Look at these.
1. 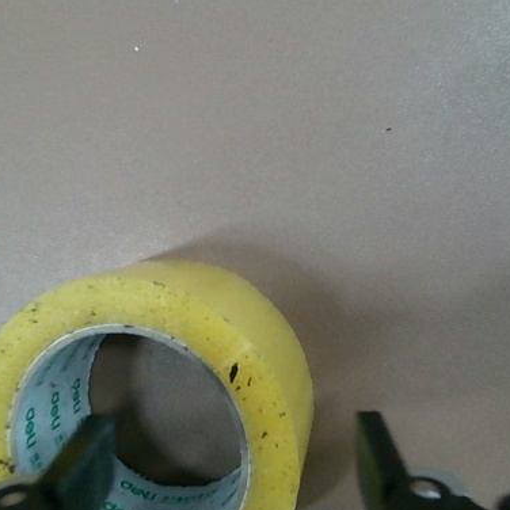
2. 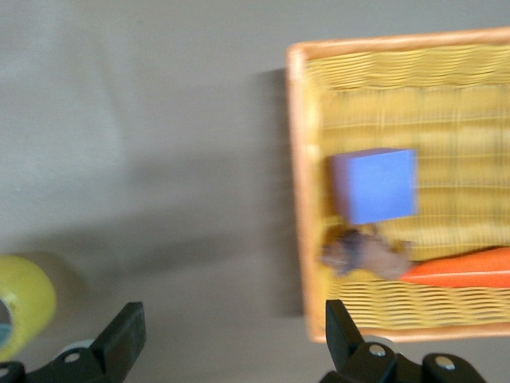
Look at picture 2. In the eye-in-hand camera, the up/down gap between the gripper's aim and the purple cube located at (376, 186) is 52 millimetres up.
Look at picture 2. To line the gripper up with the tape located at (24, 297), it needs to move 241 millimetres to the left.
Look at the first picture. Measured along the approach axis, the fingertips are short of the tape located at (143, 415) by 51 millimetres.
